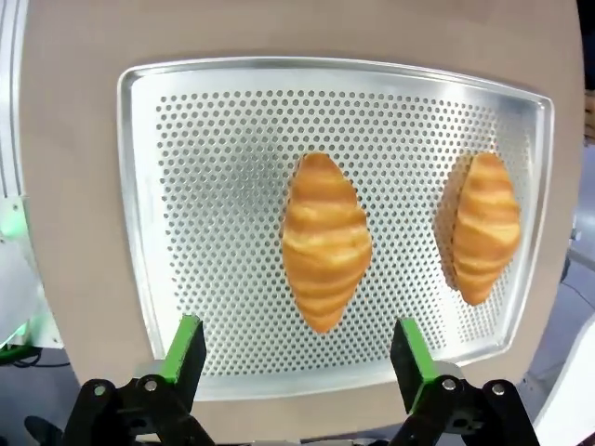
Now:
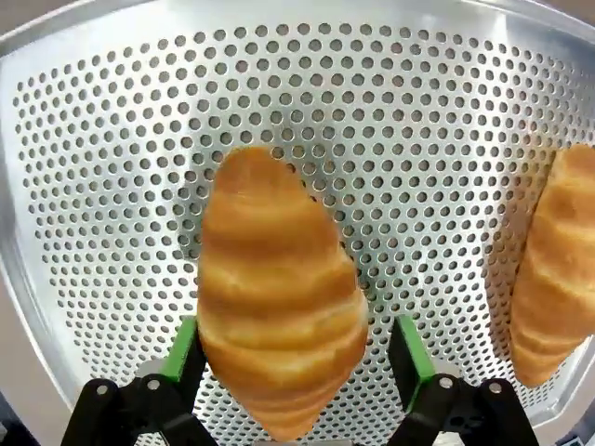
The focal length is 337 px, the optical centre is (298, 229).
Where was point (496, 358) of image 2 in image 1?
[449, 287]
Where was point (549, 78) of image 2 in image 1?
[471, 117]
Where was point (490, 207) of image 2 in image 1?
[434, 188]
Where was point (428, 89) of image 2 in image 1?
[400, 126]
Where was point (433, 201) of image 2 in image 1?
[402, 184]
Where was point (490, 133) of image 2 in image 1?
[433, 148]
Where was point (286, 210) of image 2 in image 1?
[338, 181]
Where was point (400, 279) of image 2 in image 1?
[386, 227]
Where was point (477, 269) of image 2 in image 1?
[429, 224]
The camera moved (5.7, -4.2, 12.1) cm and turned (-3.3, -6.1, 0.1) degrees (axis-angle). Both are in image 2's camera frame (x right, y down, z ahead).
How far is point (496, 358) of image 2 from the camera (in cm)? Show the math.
Match in image 1: (449, 287)
Lens distortion: too large to triangulate
Estimated depth ≈ 18.0 cm
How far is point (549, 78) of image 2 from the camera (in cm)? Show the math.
Match in image 1: (471, 117)
Lens distortion: too large to triangulate
Estimated depth ≈ 11.9 cm
